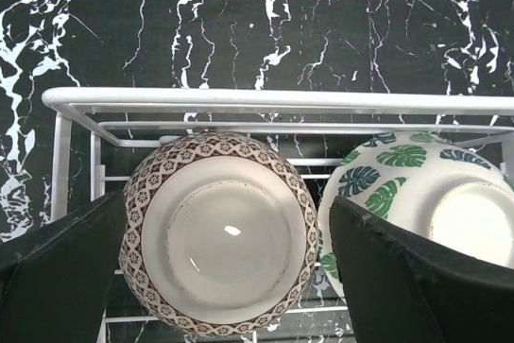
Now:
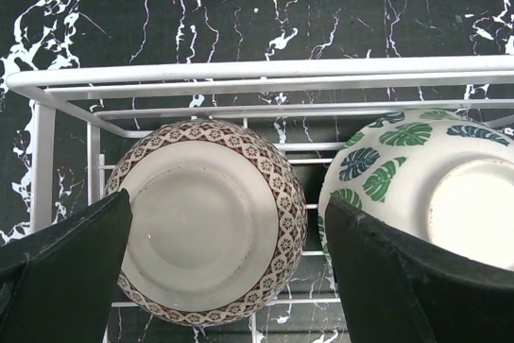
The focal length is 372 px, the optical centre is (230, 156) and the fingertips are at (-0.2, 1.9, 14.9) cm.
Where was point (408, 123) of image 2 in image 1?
[402, 144]
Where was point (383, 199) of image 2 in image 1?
[386, 216]
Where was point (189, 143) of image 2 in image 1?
[222, 158]
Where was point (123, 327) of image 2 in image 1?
[112, 341]
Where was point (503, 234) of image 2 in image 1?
[490, 249]
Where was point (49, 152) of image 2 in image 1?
[65, 163]
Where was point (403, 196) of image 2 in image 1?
[406, 213]
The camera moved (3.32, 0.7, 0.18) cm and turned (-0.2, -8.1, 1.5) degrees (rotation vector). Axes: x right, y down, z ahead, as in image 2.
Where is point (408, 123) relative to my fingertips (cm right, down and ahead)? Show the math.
Match in image 1: (402, 144)
Lens distortion: small
Corrected for the turn = (402, 144) rotated by (0.2, 8.1, -1.5) degrees = (470, 136)
Disparity in x = 470 − 408 = 62 px
Pixels from centre = 470 − 230 = 240 px
Depth = (focal length × move right − pixels from centre × move ahead) / disparity = (372 × 3.32 − 240 × 0.18) / 62 = (1235.04 − 43.2) / 62 = 1191.84 / 62 = 19.2 cm
Right of the camera = (x − centre x) × depth / focal length = (408 − 230) × 19.2 / 372 = 9.2 cm
Down from the camera = (y − centre y) × depth / focal length = (123 − 156) × 19.2 / 372 = -1.7 cm
Offset = (right, down, depth) − fingertips = (9.2, -1.7, 19.2) − (-0.2, 1.9, 14.9) = (9.4, -3.6, 4.3) cm
Between the fingers? no
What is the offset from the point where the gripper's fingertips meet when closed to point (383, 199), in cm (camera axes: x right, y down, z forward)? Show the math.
Match in image 1: (386, 216)
Lens distortion: small
Corrected for the turn = (386, 216) rotated by (0.2, 8.1, -1.5) degrees = (454, 214)
Disparity in x = 454 − 383 = 71 px
Pixels from centre = 454 − 230 = 224 px
Depth = (focal length × move right − pixels from centre × move ahead) / disparity = (372 × 3.32 − 224 × 0.18) / 71 = (1235.04 − 40.32) / 71 = 1194.72 / 71 = 16.8 cm
Right of the camera = (x − centre x) × depth / focal length = (383 − 230) × 16.8 / 372 = 6.9 cm
Down from the camera = (y − centre y) × depth / focal length = (199 − 156) × 16.8 / 372 = 1.9 cm
Offset = (right, down, depth) − fingertips = (6.9, 1.9, 16.8) − (-0.2, 1.9, 14.9) = (7.1, 0.0, 1.9) cm
Between the fingers? no
